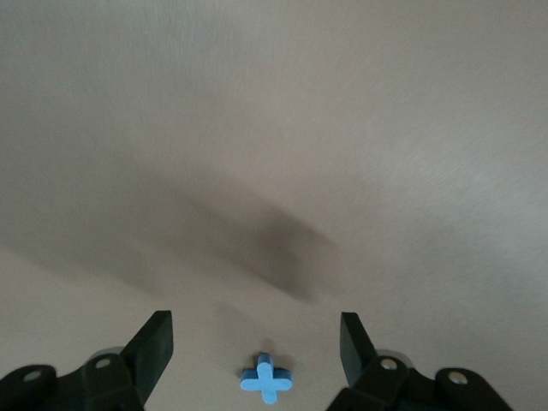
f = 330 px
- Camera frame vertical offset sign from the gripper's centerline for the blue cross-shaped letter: down
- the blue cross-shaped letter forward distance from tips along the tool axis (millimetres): 21
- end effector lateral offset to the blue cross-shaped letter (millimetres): right by 6
